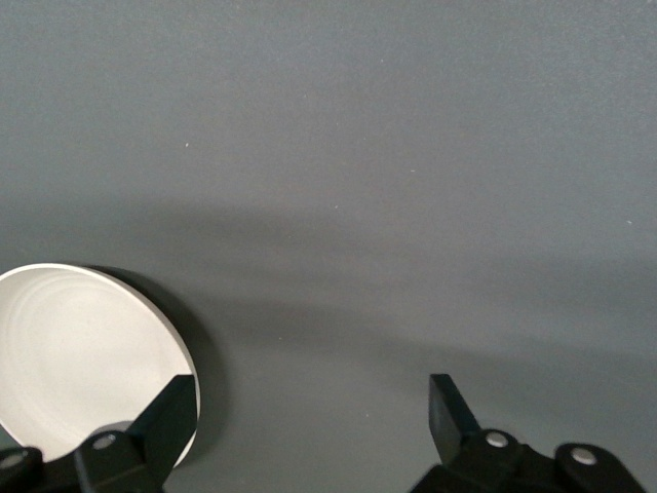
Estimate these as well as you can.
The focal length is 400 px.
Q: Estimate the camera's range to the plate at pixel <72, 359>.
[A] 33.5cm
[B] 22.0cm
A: [A] 33.5cm
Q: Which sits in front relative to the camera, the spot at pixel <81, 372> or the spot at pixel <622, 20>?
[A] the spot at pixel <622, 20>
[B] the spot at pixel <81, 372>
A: [A] the spot at pixel <622, 20>
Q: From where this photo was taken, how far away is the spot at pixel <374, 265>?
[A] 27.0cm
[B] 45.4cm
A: [A] 27.0cm
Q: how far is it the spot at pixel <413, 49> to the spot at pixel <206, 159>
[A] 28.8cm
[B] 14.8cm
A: [B] 14.8cm
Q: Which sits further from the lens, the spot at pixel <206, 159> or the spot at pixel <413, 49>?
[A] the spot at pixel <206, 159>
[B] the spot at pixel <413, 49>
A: [A] the spot at pixel <206, 159>
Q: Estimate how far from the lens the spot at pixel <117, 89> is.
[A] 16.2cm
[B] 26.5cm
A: [B] 26.5cm
